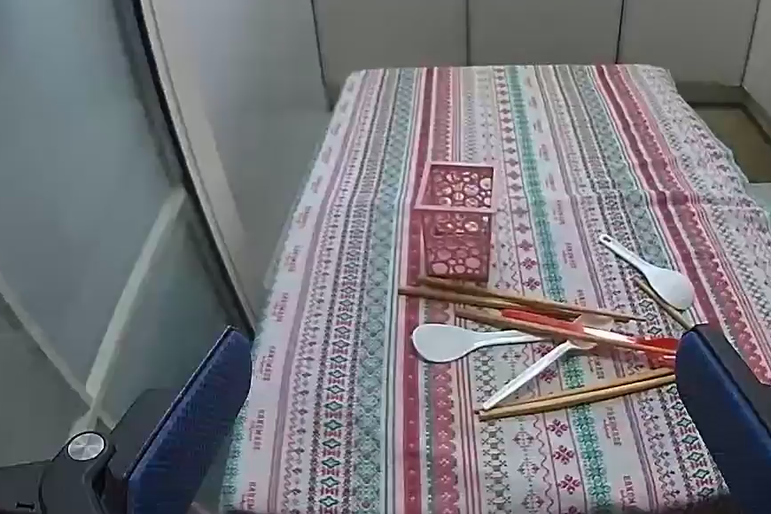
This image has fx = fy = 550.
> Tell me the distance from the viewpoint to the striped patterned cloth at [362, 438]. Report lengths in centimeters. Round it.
Approx. 42 cm
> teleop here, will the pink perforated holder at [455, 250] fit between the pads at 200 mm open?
Yes
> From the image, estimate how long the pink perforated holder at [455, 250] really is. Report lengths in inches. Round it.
Approx. 5 in
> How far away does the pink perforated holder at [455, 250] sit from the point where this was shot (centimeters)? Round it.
Approx. 55 cm
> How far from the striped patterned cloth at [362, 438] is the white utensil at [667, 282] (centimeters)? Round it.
Approx. 35 cm
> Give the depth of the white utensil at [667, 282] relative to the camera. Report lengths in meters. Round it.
Approx. 0.56 m
